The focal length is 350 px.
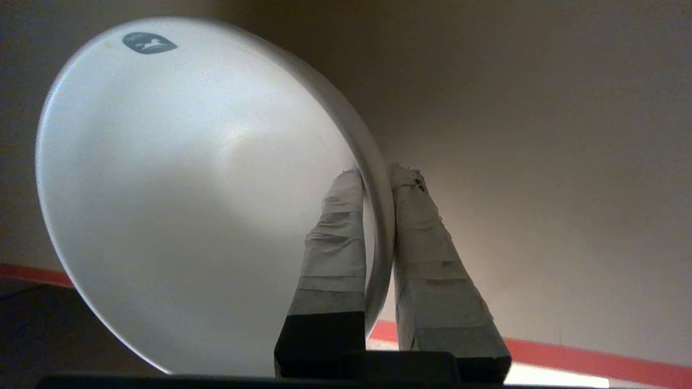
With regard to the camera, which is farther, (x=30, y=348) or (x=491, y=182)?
(x=30, y=348)

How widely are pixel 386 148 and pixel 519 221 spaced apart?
2.34 inches

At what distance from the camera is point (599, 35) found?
0.385 feet

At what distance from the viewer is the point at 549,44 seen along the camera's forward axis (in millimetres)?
123

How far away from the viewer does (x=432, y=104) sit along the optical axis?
13.9 centimetres

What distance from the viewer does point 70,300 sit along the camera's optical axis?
0.47 meters

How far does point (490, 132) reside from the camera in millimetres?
133

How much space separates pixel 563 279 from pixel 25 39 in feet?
1.02

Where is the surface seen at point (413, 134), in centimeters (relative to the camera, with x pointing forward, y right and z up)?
(14.3, 2.8, 2.6)

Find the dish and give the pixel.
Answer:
(178, 205)

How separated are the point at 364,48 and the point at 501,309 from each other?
11.8 centimetres

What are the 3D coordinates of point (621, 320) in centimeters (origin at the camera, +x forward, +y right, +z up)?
(12.3, 9.8, -4.4)

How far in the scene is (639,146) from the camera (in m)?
0.12

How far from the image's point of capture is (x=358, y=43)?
0.473 feet

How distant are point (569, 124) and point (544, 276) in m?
0.06

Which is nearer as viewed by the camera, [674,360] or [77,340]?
[674,360]

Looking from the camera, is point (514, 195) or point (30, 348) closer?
point (514, 195)

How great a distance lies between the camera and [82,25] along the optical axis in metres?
0.19
